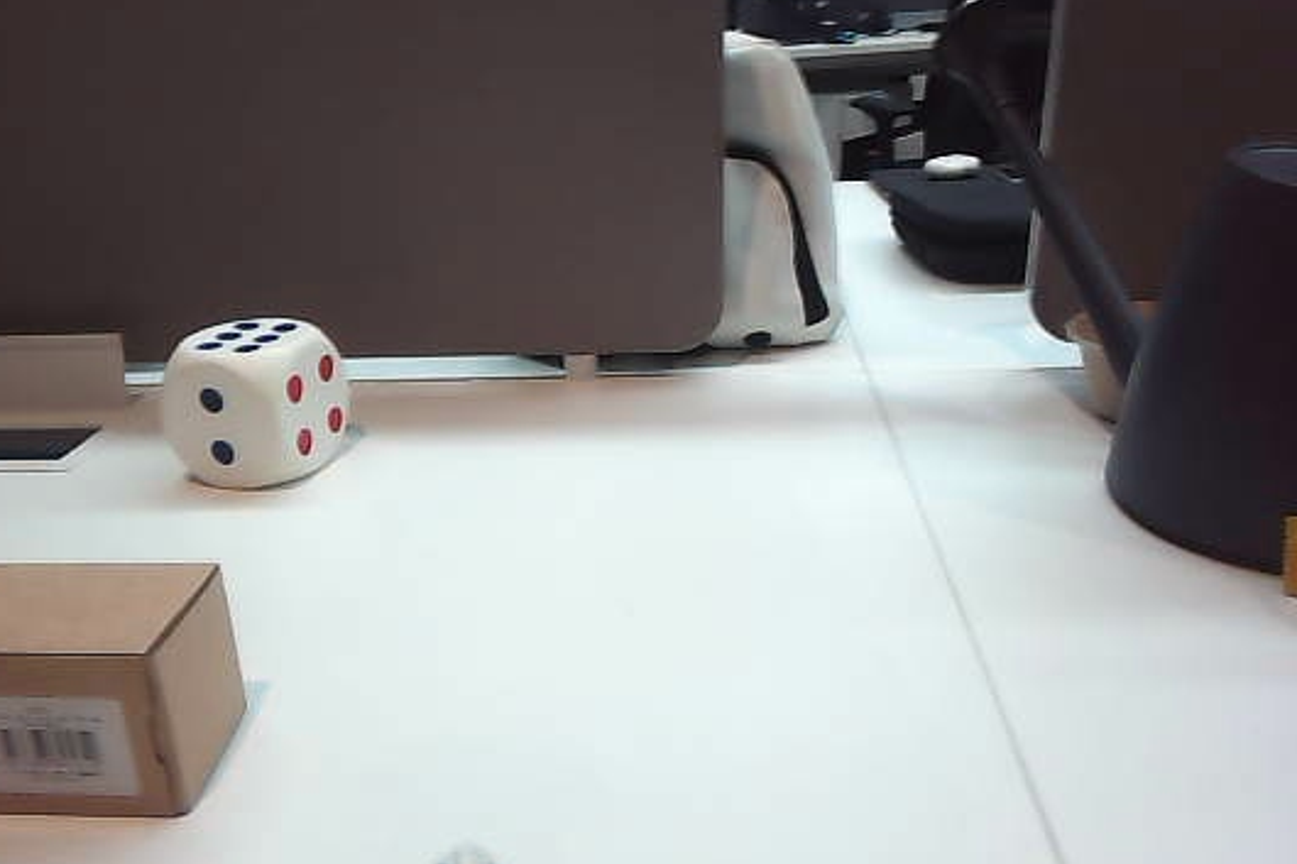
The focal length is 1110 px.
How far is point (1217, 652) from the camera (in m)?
0.45
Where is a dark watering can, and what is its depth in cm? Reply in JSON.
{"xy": [1222, 331], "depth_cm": 49.6}
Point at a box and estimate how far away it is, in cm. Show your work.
Pixel: (1, 688)
Endpoints: (9, 564), (9, 813)
Size in pixels = 813 - 564 = 249 px
True size ≈ 9.1 cm
Depth = focal length * true size / size in pixels = 1110 * 9.1 / 249 = 40.6 cm
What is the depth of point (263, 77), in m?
0.71
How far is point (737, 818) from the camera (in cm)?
37.4
